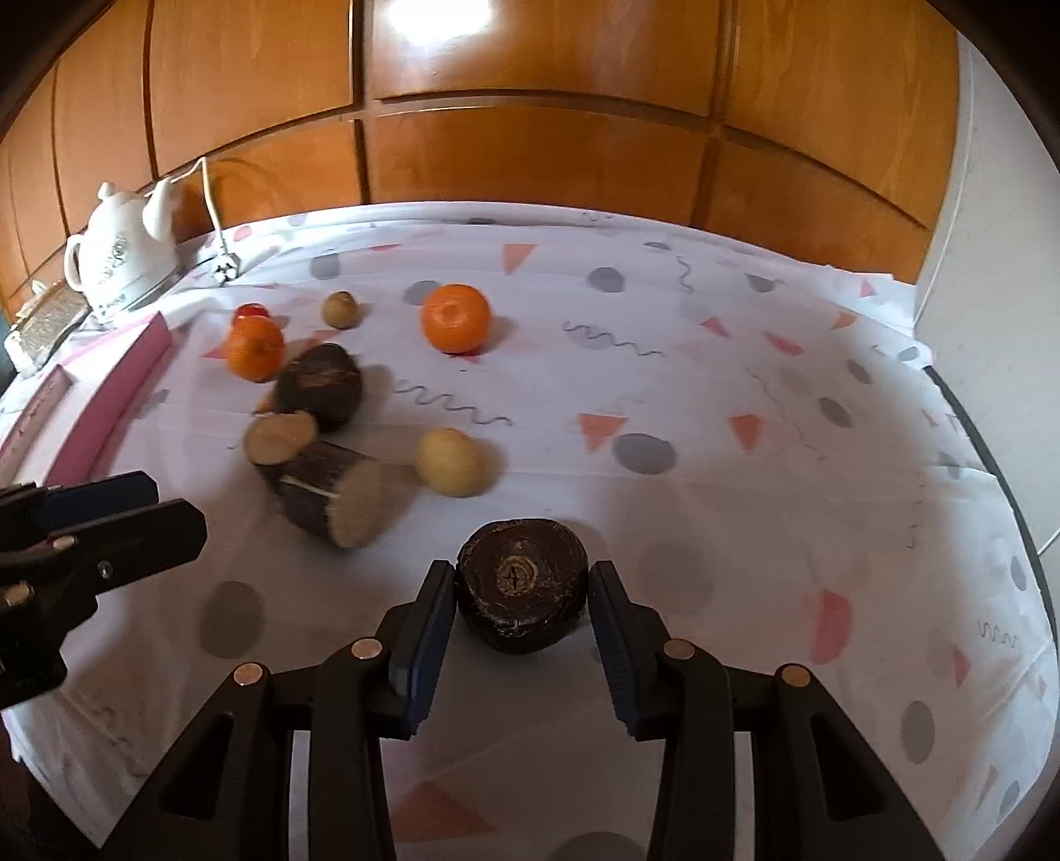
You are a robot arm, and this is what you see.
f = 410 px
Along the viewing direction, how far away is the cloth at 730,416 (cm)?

20.3 centimetres

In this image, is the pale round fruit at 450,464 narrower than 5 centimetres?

yep

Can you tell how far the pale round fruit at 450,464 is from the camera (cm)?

15.0 centimetres

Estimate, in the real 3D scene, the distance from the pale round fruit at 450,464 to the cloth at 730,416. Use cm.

15.3 centimetres

